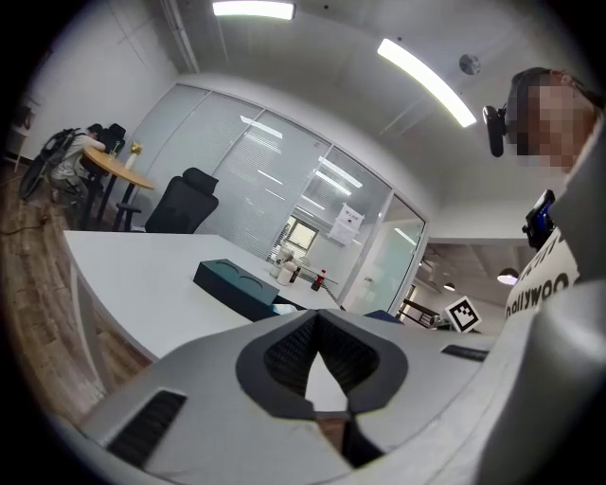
Is the black office chair at (185, 204) set back farther from the camera than the box at (232, 281)?
Answer: Yes
Is pixel (336, 112) set back farther from the camera than pixel (277, 278)?
Answer: Yes
Is pixel (222, 144) set back farther from the camera than pixel (369, 134)?
Answer: No
Is pixel (416, 297) set back farther from the camera than pixel (226, 314)?
Answer: Yes
What's the range from the camera to pixel (196, 326)?
Answer: Looks like 21.8 centimetres.
how far the black office chair at (185, 204) from pixel (222, 144)
Answer: About 108.4 centimetres apart.
What's the spatial distance between pixel (416, 297) and the box at (232, 281)?
Answer: Roughly 459.4 centimetres in a straight line.
